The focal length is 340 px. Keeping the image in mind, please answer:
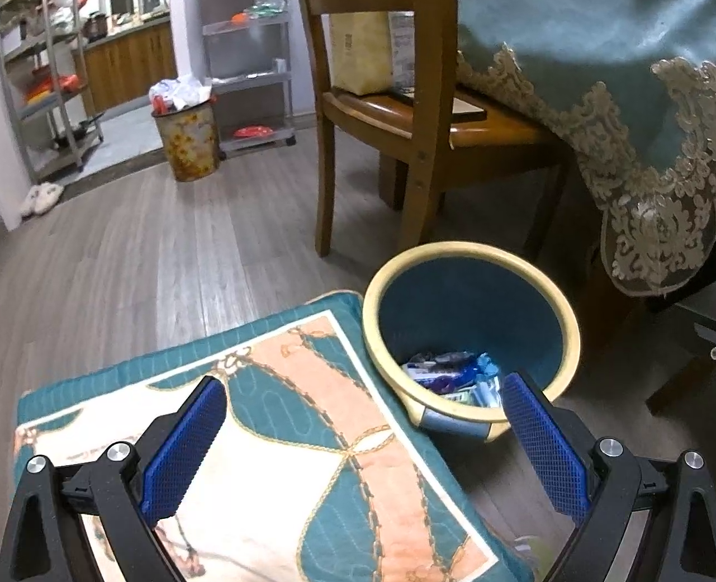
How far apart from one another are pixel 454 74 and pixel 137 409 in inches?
20.02

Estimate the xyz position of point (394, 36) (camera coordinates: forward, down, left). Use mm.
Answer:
(417, -387, -54)

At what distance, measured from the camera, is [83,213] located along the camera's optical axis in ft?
3.50

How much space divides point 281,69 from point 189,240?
0.77m

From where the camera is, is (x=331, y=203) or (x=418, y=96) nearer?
(x=418, y=96)

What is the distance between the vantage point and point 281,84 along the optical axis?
4.144 feet

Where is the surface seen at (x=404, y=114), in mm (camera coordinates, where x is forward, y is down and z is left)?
(430, -244, -63)

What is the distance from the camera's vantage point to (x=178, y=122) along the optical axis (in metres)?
0.98

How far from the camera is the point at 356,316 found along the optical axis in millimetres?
411

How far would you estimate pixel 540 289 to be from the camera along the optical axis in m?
0.41

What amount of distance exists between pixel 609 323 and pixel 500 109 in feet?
1.24

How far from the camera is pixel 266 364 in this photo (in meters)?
0.37

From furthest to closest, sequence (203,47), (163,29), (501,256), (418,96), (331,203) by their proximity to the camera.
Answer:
(163,29) > (203,47) > (331,203) > (501,256) > (418,96)

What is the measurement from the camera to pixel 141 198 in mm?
1101

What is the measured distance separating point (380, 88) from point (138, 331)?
71.2cm

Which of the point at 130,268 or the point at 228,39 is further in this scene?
the point at 228,39

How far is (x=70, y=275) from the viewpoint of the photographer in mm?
809

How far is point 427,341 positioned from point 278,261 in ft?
1.45

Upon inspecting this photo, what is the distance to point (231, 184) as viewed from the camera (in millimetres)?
1131

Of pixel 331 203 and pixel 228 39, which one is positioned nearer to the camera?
pixel 331 203

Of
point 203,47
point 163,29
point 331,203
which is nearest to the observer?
point 331,203

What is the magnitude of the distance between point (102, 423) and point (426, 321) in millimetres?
483

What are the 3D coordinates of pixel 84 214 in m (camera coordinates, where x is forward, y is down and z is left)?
(1.060, -0.303, 1.129)
